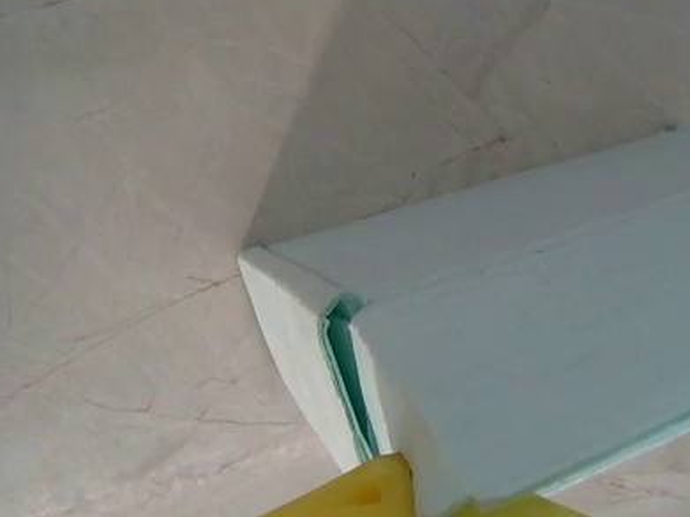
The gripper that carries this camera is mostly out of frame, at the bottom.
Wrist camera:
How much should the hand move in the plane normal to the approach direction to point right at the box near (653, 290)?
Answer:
The gripper should go 3.4 cm right and 2.2 cm up.
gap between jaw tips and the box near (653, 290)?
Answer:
About 4.4 cm from the box near (653, 290).
